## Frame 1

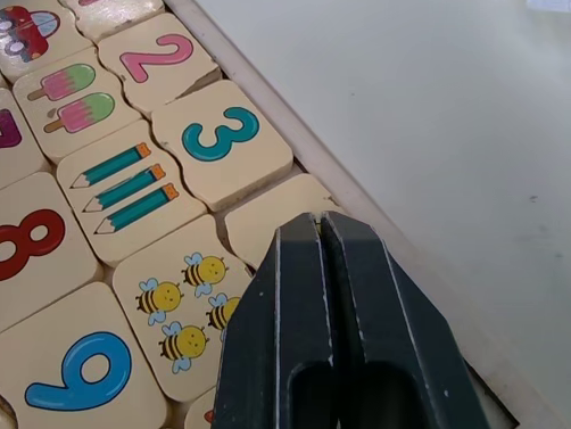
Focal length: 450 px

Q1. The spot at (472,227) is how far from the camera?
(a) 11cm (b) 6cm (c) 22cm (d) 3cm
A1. (a) 11cm

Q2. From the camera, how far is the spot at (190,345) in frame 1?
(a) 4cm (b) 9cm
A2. (b) 9cm

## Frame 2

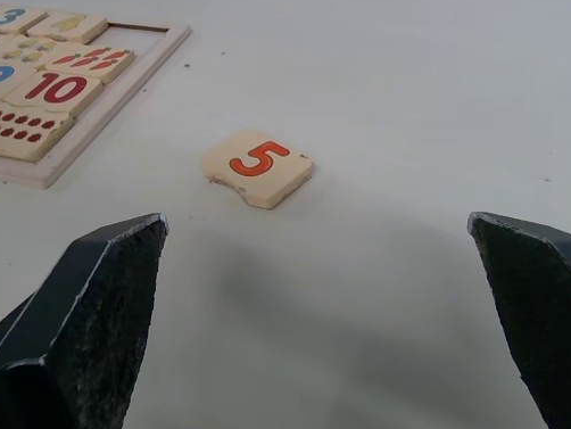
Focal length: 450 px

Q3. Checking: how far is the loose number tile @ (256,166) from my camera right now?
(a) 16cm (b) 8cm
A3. (a) 16cm

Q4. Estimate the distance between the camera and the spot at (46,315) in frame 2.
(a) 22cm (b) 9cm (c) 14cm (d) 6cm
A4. (d) 6cm

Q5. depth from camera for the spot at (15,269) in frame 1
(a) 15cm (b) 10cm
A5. (b) 10cm

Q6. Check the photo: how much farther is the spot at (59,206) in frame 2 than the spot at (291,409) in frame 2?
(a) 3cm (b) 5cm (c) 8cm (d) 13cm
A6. (b) 5cm

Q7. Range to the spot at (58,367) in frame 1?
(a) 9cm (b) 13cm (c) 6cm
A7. (a) 9cm

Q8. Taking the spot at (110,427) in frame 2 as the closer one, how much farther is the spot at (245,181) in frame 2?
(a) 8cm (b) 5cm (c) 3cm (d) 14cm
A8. (a) 8cm

